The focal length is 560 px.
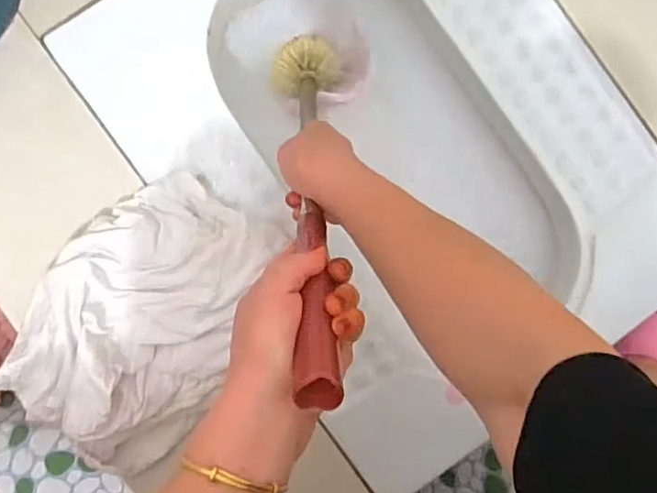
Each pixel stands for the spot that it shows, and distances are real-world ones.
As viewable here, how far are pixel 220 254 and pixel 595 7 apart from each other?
0.475 metres

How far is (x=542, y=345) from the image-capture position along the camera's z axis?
0.280m

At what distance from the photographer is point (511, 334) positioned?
29.2 centimetres

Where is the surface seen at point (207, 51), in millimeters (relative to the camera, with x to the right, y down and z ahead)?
(-119, -194, 561)

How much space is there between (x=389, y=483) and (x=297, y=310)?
28.7cm

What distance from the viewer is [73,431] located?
0.498 metres

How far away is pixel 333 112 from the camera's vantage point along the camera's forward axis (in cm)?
69.9

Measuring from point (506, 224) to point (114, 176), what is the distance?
16.49 inches

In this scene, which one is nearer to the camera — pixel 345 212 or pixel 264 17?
pixel 345 212

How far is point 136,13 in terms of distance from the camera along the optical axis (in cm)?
55.7

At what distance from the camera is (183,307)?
52.6 cm

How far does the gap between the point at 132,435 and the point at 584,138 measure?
0.518 m

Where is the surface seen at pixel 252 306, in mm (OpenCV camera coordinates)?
(-45, 36, 343)

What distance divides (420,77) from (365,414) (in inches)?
14.93

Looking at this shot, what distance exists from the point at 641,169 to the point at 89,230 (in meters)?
0.533

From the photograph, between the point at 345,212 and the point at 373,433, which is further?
the point at 373,433

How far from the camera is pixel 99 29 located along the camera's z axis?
1.832ft

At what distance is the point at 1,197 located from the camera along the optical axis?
566 millimetres

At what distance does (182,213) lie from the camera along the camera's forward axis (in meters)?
0.542

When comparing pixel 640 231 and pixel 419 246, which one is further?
pixel 640 231

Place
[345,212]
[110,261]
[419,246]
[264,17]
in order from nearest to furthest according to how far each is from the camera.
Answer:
1. [419,246]
2. [345,212]
3. [110,261]
4. [264,17]

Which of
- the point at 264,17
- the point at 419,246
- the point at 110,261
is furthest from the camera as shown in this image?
the point at 264,17

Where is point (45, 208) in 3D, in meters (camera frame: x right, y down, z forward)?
(-0.279, -0.038, 0.572)
